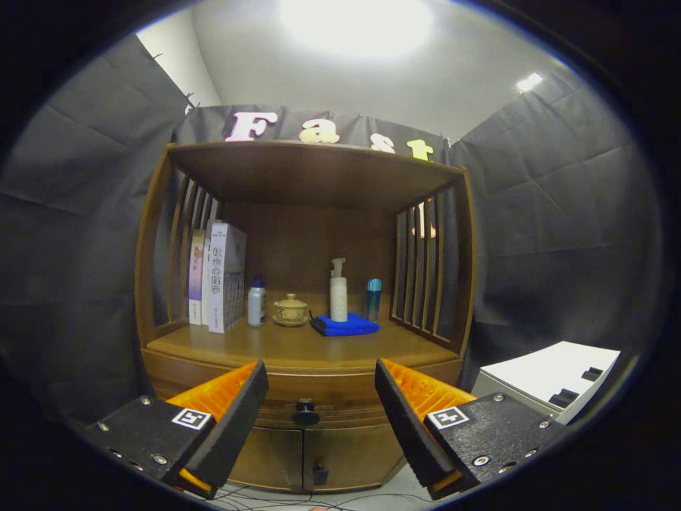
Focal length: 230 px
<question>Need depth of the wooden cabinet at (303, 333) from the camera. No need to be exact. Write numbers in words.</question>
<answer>Forty-seven centimetres.</answer>
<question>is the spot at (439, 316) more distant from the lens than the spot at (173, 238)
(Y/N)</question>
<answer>Y.</answer>
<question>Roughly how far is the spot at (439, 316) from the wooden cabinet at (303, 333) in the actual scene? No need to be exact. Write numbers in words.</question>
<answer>Thirty-one centimetres.</answer>
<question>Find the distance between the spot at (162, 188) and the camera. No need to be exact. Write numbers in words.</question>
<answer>Twenty-nine centimetres.</answer>
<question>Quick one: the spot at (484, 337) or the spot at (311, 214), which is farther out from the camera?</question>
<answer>The spot at (484, 337).</answer>
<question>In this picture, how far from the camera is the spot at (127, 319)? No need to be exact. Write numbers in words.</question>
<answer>Fifty-six centimetres.</answer>
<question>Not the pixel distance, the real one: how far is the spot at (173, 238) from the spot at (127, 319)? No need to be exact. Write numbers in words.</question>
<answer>Sixty-one centimetres.</answer>
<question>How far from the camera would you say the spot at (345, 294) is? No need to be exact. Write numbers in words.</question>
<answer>Fifty-eight centimetres.</answer>
